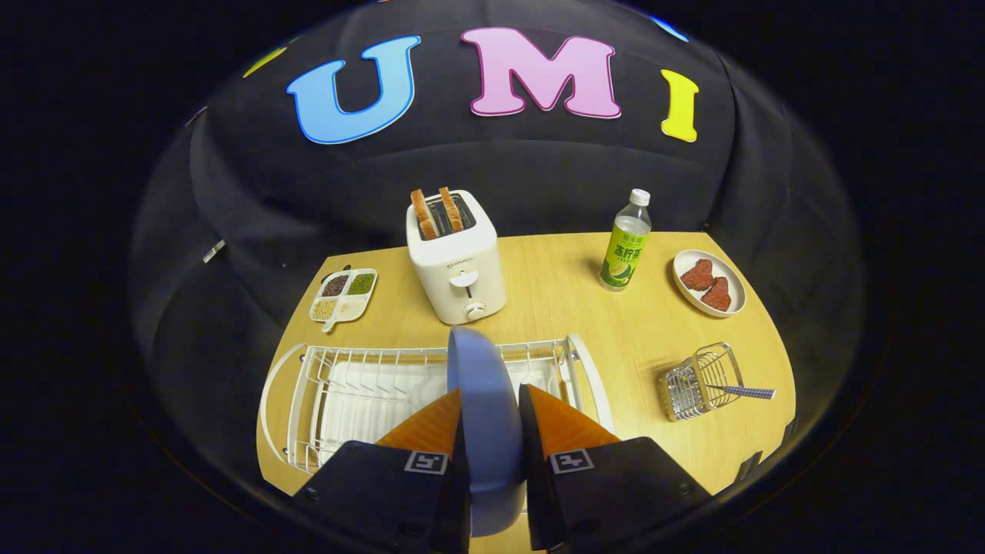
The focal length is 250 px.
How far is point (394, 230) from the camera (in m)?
0.589
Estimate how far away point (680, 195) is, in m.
0.592
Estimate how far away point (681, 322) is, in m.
0.377
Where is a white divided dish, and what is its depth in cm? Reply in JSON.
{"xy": [344, 296], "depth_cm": 44.4}
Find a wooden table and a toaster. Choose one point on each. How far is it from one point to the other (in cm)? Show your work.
Wooden table: at (569, 292), depth ≈ 46.2 cm
Toaster: at (455, 258), depth ≈ 30.6 cm
Offset in the image plane ≈ 19.2 cm
Depth offset = 46.2 − 30.6 = 15.6 cm
Total distance = √(offset in the image plane² + depth offset²) = √(19.2² + 15.6²) = 24.7 cm
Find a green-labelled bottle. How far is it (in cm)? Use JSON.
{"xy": [626, 245], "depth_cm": 36.2}
